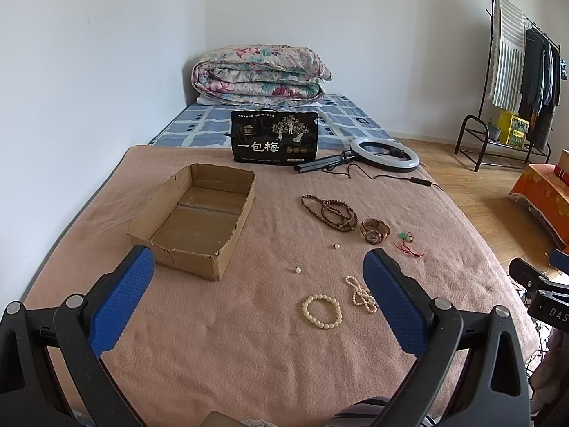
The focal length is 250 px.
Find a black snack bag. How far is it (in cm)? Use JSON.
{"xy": [267, 137], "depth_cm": 68.1}
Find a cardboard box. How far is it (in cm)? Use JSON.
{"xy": [190, 224], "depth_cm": 48.0}
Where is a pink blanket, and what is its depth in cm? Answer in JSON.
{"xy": [234, 345], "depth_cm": 28.0}
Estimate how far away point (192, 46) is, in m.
1.330
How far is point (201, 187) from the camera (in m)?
0.594
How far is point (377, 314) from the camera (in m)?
0.309
